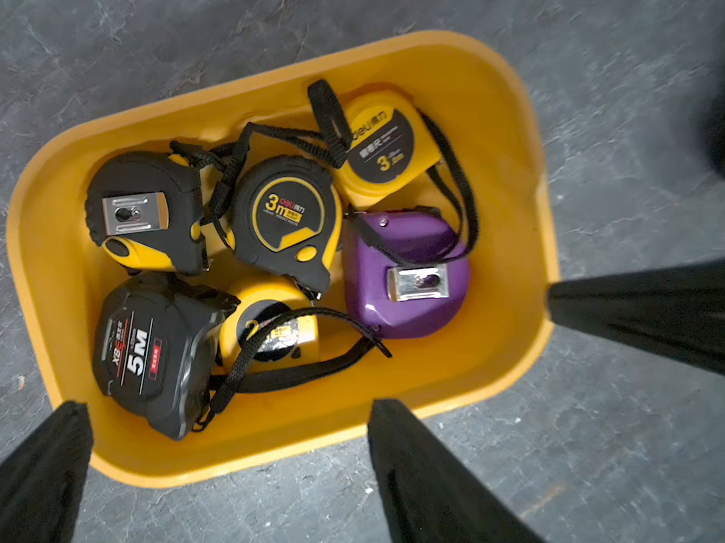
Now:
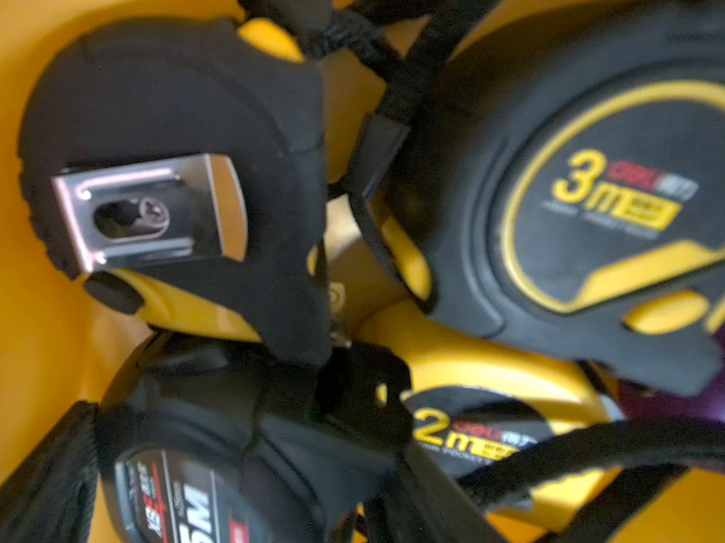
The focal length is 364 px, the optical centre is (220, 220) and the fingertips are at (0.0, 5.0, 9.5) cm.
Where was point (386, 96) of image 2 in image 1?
[223, 177]
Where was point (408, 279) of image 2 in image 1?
[229, 243]
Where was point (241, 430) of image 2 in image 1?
[165, 300]
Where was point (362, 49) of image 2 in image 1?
[215, 164]
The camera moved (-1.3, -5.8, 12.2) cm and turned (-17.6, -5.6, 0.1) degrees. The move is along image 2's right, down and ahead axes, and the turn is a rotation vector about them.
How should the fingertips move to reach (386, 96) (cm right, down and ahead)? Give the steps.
Match in image 1: (223, 177)
Lens distortion: small
Corrected for the turn = (223, 177) rotated by (17.6, 5.6, -0.1) degrees = (261, 55)
Parallax in x = 261 - 386 = -125 px
Pixels from centre = 261 - 220 = 41 px
Depth = (focal length × move right - pixels from centre × move ahead) / parallax = (364 × (-1.3) - 41 × 12.2) / (-125) = (-473.2 - 500.2) / (-125) = -973.4 / (-125) = 7.8 cm
Right of the camera ≈ 3.5 cm
Down from the camera ≈ -2.5 cm
From the fingertips = (right, down, depth) - fingertips = (3.5, -2.5, 7.8) - (0.0, 5.0, 9.5) = (3.5, -7.5, -1.7) cm
Between the fingers? no
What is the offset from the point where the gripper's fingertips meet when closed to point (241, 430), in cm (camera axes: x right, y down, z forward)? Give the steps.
Match in image 1: (165, 300)
Lens distortion: small
Corrected for the turn = (165, 300) rotated by (17.6, 5.6, -0.1) degrees = (202, 187)
Parallax in y = 187 - 430 = -243 px
Pixels from centre = 187 - 220 = -33 px
Depth = (focal length × move down - pixels from centre × move ahead) / parallax = (364 × (-5.8) - (-33) × 12.2) / (-243) = (-2111.2 - (-402.6)) / (-243) = -1708.6 / (-243) = 7.0 cm
Right of the camera ≈ 0.4 cm
Down from the camera ≈ 3.8 cm
From the fingertips = (right, down, depth) - fingertips = (0.4, 3.8, 7.0) - (0.0, 5.0, 9.5) = (0.4, -1.2, -2.5) cm
Between the fingers? no
